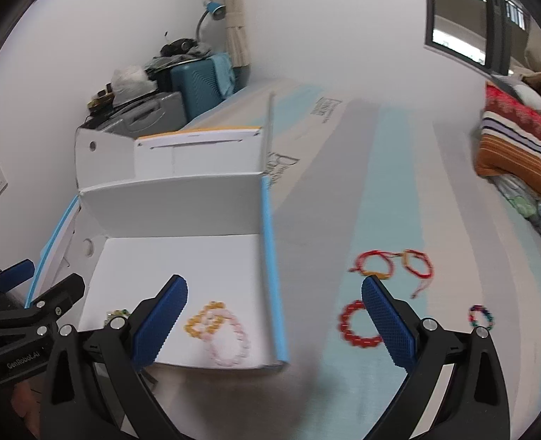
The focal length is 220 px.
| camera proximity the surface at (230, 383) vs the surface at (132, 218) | the surface at (230, 383) |
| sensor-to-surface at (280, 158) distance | 0.56 m |
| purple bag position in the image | not in frame |
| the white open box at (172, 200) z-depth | 0.30 m |
